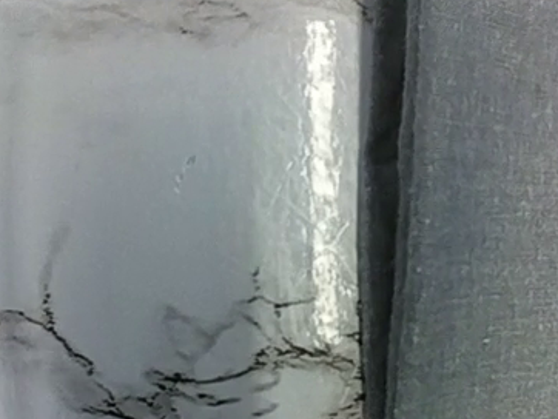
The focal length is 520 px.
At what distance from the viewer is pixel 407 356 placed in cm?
9.3

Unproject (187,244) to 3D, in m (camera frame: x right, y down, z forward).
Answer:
(-0.017, 0.006, 0.096)

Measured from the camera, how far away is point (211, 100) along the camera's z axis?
0.324ft

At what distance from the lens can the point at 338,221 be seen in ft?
0.321

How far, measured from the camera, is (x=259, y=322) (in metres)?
0.095

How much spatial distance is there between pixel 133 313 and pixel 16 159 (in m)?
0.039

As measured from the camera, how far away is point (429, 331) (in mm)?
93

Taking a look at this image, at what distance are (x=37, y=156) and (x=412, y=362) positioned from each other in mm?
83

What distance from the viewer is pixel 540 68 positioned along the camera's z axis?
98 millimetres

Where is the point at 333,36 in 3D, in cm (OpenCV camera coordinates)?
(1.0, -3.5, 10.2)

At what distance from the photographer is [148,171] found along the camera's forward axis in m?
0.097

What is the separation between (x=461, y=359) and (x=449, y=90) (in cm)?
5.3

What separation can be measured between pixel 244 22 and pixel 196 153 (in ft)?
0.093

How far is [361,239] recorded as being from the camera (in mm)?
98

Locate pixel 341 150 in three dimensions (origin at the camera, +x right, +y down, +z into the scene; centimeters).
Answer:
(1.2, -1.1, 9.9)

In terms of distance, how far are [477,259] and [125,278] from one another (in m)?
0.067

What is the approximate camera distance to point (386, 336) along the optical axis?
3.79 inches

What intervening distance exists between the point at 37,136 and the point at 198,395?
0.059m
